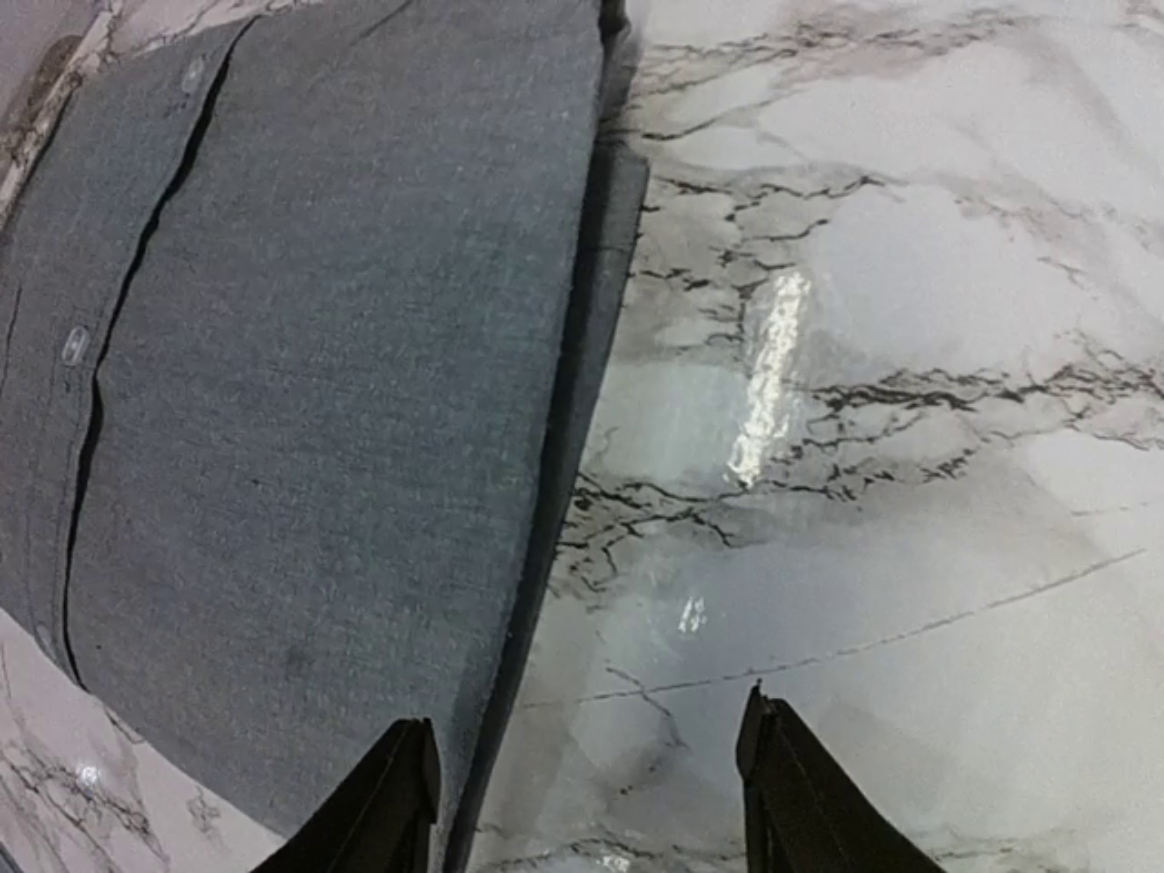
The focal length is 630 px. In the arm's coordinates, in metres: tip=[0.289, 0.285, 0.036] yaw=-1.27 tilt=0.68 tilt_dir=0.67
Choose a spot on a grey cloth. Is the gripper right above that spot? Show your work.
Grey cloth: pixel (288, 244)
Where the gripper would land: (612, 705)
Offset right in the picture ≈ -0.089 m
Offset up in the picture ≈ 0.115 m
Picture right, in the arm's axes = (cos(yaw), sin(yaw)) = (cos(-1.27), sin(-1.27)) = (0.296, -0.955)
Picture up, in the arm's axes = (-sin(yaw), cos(yaw)) = (0.955, 0.296)
Move = offset right * picture right + offset up * picture up = -0.089 * (0.296, -0.955) + 0.115 * (0.955, 0.296) = (0.083, 0.119) m
Target = tip + move = (0.289, 0.285) + (0.083, 0.119) = (0.372, 0.404) m
Distance to move = sqrt(0.083^2 + 0.119^2) = 0.145 m
Lined up (within 0.02 m)? 0.145 >= 0.02, so no
